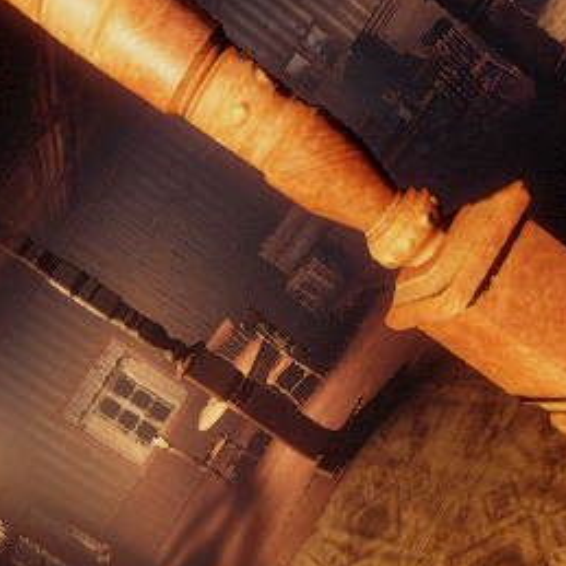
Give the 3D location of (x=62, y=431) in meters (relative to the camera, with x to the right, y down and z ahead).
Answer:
(-3.41, 2.30, 10.28)

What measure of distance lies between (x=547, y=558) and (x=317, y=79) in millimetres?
8831

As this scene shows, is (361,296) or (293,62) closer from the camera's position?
(361,296)

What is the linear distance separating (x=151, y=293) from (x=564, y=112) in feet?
21.0

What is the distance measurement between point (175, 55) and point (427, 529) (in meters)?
3.48

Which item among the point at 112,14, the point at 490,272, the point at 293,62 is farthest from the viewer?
the point at 293,62

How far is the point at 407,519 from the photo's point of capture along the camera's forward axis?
4.52 meters

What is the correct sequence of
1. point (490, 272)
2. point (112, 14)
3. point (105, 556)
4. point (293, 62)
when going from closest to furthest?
point (112, 14)
point (490, 272)
point (105, 556)
point (293, 62)

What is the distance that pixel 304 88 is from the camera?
10874 mm

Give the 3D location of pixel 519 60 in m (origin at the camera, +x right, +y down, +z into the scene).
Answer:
(2.31, -2.15, 7.59)

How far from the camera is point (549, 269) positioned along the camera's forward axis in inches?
69.8

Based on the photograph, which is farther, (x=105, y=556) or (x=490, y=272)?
(x=105, y=556)

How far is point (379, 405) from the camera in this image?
248 inches

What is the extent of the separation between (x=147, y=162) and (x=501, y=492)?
28.8 ft

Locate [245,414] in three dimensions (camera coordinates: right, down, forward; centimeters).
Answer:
(-34, 118, 605)

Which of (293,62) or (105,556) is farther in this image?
(293,62)

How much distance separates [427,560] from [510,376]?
8.36 feet

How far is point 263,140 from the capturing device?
1.71 meters

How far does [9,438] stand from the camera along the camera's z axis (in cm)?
1004

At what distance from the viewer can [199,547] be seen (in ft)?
27.3

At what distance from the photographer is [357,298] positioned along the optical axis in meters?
9.37

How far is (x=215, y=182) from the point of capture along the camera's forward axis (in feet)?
38.1

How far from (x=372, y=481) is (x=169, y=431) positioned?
19.3 feet
